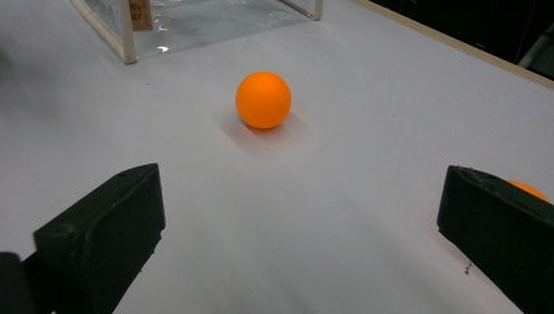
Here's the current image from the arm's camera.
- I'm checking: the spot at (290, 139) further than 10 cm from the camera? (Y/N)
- Y
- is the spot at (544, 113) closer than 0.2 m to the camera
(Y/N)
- N
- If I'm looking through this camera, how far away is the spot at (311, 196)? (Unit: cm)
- approx. 17.8 cm
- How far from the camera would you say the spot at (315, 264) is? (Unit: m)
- approx. 0.148 m
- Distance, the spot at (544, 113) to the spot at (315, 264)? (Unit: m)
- approx. 0.290 m
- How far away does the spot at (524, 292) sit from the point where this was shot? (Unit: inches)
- approx. 2.6 in
